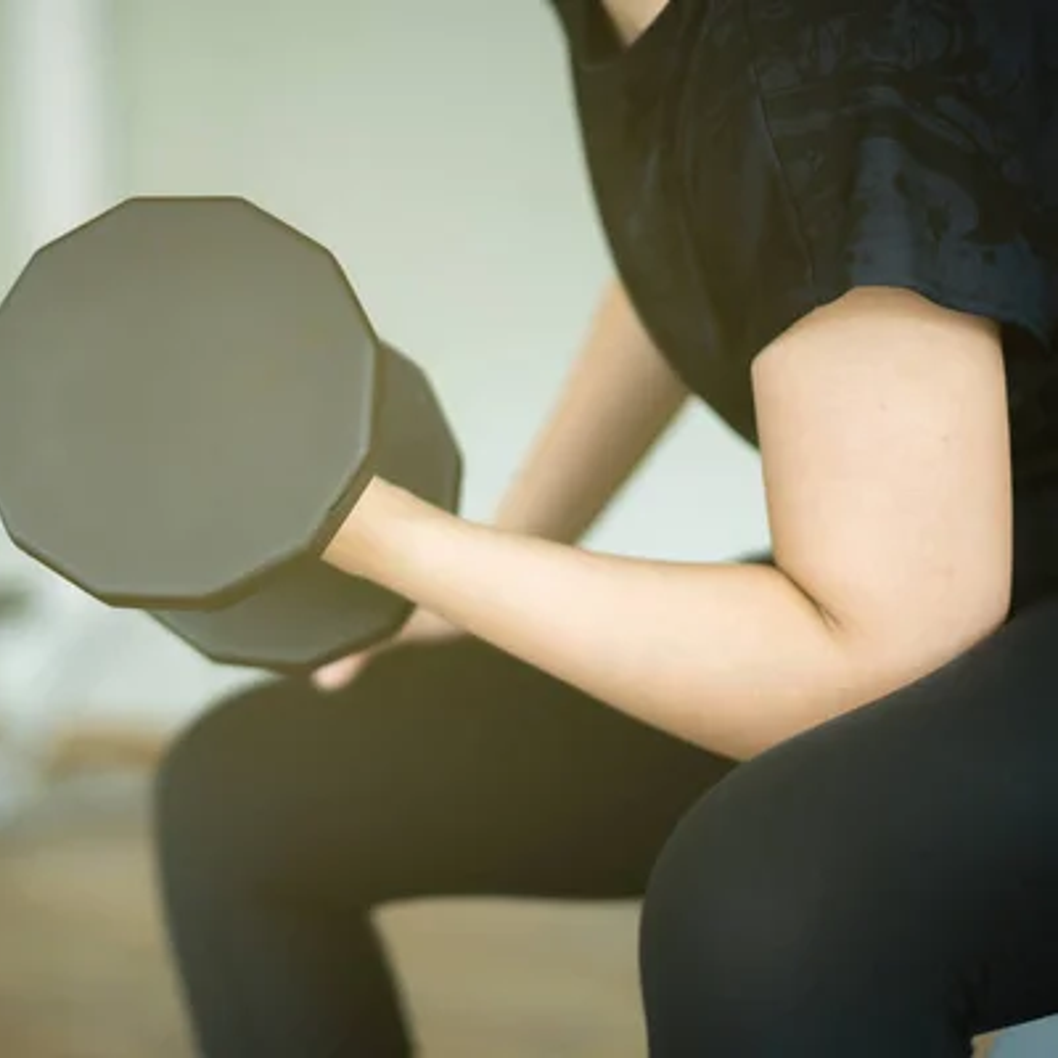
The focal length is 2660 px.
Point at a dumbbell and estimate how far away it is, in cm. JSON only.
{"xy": [202, 427], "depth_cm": 97.1}
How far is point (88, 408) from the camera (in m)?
0.973
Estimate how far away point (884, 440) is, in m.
0.976
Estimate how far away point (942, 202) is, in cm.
97.6
